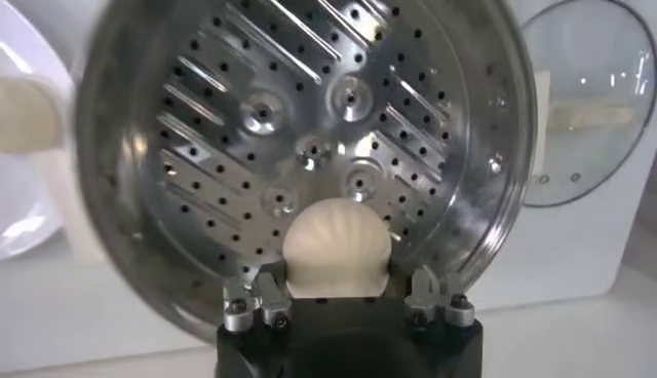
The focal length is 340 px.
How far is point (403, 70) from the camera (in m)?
0.251
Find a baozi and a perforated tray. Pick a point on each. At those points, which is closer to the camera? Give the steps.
Baozi: pixel (337, 250), depth ~ 21.5 cm
Perforated tray: pixel (308, 134), depth ~ 25.6 cm
Compare the depths: 21.5 < 25.6
Closer: baozi
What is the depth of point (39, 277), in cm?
35.6
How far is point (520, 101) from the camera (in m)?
0.232
